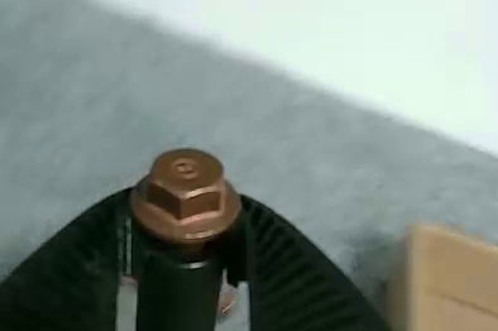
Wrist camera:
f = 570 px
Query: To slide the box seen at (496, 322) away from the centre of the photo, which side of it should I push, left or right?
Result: Left
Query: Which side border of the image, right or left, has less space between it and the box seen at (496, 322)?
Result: Right
